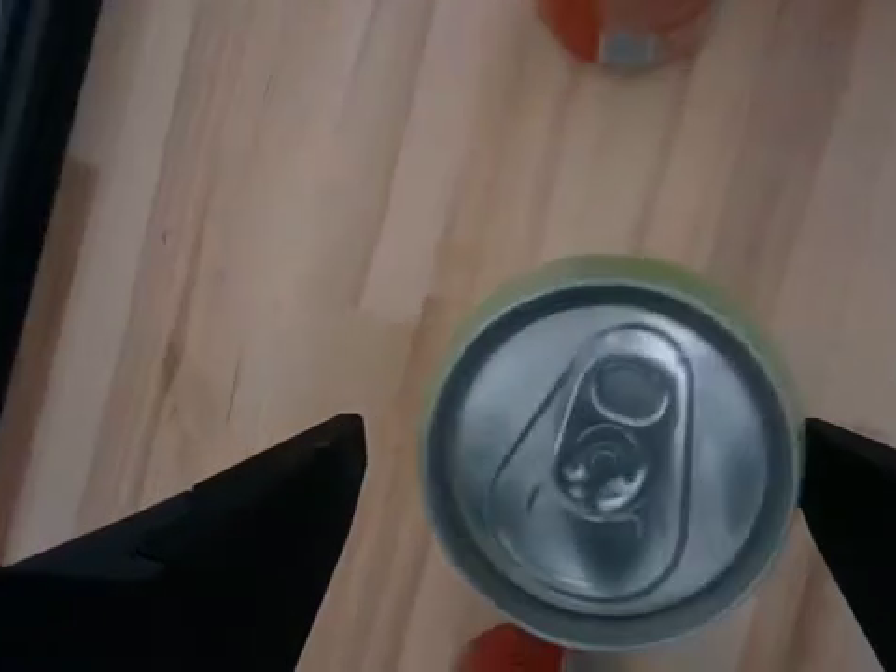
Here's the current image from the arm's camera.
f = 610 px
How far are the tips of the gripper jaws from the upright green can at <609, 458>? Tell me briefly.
The upright green can at <609, 458> is 2.5 centimeters away.

